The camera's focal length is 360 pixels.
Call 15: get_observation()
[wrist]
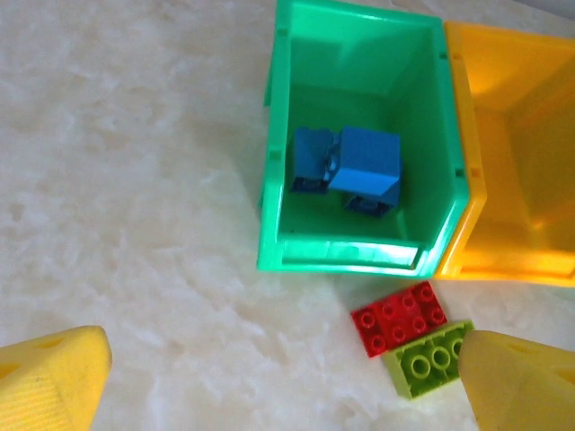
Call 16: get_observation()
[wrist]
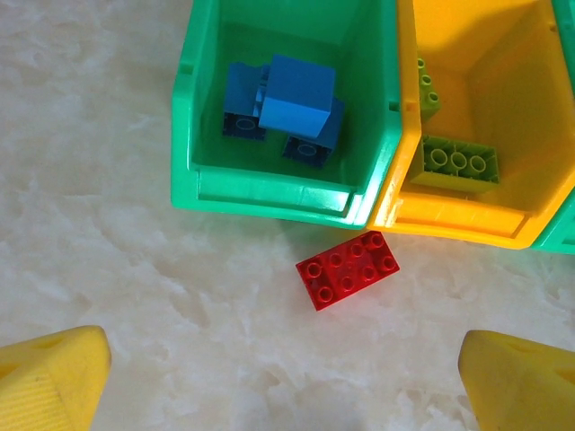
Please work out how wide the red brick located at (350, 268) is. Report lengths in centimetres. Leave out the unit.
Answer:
3.1
